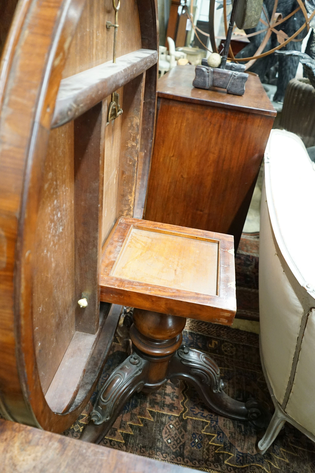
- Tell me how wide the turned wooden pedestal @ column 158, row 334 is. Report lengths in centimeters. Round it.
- About 39 centimeters.
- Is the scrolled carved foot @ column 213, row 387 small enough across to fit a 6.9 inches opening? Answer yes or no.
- Yes.
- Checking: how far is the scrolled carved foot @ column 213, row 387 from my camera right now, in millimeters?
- About 1602 millimeters.
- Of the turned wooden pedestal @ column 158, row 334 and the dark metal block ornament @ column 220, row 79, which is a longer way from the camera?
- The dark metal block ornament.
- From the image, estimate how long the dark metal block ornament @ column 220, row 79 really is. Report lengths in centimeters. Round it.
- About 22 centimeters.
